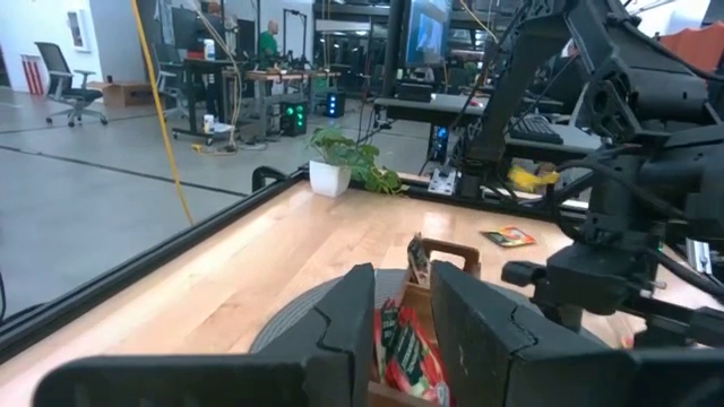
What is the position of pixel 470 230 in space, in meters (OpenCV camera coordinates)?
(0.185, 0.040, 0.645)

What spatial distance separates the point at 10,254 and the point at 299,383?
8.708 feet

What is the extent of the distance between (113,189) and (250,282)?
9.926 ft

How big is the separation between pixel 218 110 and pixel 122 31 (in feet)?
6.698

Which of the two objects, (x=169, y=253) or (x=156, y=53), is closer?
(x=169, y=253)

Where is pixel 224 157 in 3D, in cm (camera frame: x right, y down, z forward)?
(-149.5, -53.1, 389.0)

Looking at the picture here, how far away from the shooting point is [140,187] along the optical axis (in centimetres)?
294.1

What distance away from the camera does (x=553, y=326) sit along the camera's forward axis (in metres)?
0.065

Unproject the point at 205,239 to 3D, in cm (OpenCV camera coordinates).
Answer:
(-23.2, 4.6, 53.1)

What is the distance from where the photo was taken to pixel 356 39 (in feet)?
14.172

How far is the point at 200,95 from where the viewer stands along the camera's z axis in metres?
4.171

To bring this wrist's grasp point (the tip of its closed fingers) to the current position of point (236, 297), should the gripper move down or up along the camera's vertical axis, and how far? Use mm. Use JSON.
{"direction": "down", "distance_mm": 83}

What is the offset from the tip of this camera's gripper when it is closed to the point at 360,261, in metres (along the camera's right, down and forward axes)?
(-0.017, 0.056, 0.400)

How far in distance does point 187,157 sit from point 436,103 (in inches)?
127.96

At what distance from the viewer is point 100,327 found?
34.9cm

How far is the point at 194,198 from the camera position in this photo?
9.169ft

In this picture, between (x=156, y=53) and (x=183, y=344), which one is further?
(x=156, y=53)

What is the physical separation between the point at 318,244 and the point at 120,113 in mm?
5767

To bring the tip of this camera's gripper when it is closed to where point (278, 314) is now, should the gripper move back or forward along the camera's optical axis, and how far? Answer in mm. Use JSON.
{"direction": "forward", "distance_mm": 280}

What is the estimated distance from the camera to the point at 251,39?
414.2 cm

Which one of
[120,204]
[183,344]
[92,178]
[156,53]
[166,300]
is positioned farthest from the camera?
[156,53]

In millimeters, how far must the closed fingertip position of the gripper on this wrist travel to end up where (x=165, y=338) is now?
324

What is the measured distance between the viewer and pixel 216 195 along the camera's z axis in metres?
2.907

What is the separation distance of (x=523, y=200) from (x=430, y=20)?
0.887 m

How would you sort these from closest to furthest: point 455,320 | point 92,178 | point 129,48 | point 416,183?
1. point 455,320
2. point 416,183
3. point 92,178
4. point 129,48

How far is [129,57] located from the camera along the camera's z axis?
16.247 ft

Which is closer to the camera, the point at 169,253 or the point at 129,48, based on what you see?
the point at 169,253
